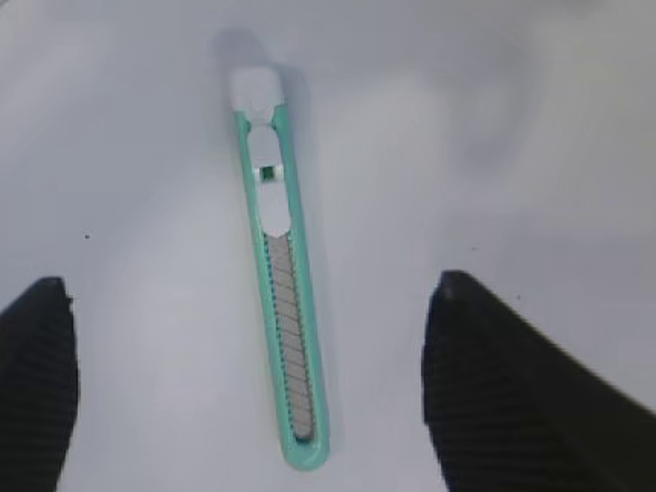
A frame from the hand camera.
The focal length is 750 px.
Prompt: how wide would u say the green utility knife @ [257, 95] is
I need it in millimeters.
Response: about 16 mm

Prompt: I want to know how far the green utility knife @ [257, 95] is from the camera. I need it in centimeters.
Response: about 21.4 cm

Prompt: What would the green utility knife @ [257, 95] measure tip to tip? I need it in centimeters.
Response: about 12.6 cm

